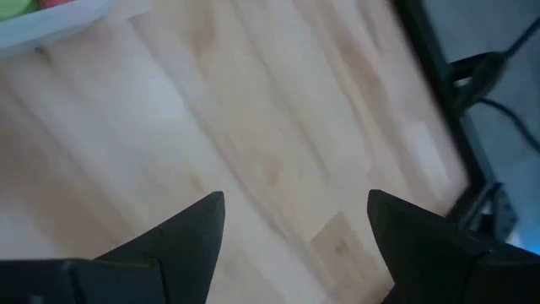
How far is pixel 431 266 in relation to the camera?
7.1cm

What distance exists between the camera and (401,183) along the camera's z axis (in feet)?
0.952

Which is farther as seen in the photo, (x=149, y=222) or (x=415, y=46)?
(x=415, y=46)

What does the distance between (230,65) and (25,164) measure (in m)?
0.143

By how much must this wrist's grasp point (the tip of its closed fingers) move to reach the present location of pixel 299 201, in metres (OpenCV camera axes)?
(0.013, 0.022, 0.125)

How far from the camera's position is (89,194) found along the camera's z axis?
0.168 metres

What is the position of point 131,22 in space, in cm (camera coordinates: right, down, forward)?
(-9.3, -8.8, 18.2)

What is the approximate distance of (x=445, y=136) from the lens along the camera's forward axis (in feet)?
1.073

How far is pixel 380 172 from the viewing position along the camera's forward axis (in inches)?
10.91

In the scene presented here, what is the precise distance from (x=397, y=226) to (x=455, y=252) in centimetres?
2.3

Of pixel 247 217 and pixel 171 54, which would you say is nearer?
pixel 171 54

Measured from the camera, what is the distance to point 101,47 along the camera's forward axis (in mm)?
174

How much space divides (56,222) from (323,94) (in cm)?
21.7

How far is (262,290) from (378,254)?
12.7 centimetres

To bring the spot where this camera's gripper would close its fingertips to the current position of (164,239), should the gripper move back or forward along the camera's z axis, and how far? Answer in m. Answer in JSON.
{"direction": "back", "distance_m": 0.043}

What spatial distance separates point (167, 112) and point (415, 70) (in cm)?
26.9

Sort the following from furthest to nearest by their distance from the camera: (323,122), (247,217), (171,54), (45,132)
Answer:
(323,122)
(247,217)
(171,54)
(45,132)

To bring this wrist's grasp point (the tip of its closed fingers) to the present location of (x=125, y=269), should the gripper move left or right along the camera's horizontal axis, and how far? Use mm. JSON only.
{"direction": "left", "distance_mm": 35}

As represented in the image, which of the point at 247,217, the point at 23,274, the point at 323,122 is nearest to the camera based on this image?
the point at 23,274

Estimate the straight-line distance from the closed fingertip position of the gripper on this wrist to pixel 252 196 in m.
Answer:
0.111

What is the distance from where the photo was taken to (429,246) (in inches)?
2.79

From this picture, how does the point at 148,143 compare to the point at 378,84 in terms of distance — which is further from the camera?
the point at 378,84

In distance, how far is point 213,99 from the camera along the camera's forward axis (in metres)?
0.205

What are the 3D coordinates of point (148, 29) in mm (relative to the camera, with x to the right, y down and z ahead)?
(-84, -85, 187)

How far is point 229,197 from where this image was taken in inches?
8.18

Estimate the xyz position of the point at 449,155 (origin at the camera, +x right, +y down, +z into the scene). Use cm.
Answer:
(21.5, 0.2, 32.8)

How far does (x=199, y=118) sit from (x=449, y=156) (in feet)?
0.975
